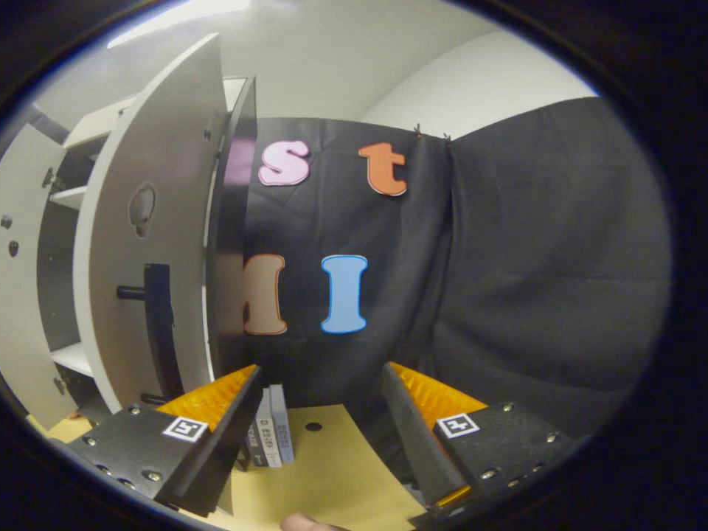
| the black cloth wall near (511, 280) distance to camera | 66cm |
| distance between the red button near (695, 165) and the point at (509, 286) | Not in view |
